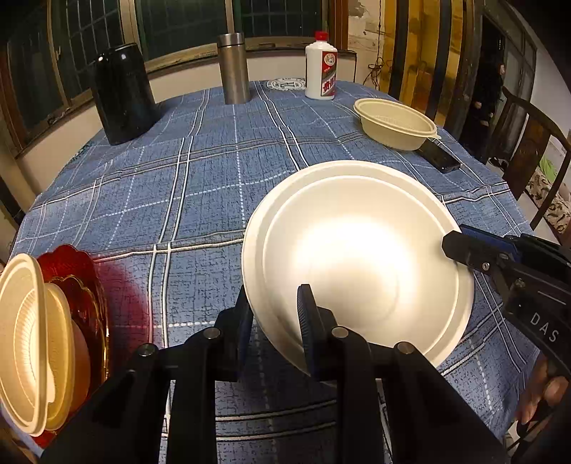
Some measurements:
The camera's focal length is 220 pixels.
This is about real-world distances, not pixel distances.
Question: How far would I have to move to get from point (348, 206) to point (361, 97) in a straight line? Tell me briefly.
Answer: Somewhere around 19.4 inches.

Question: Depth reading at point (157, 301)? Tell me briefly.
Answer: Depth: 6.3 inches.

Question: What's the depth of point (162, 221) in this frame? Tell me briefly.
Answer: Its depth is about 8.6 inches.

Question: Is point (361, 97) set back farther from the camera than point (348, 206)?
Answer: yes

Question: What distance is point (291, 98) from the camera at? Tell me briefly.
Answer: I'd estimate 18.1 inches.

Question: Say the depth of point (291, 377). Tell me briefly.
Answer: Its depth is about 4.9 inches.

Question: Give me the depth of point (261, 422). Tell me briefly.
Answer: 4.1 inches, roughly.

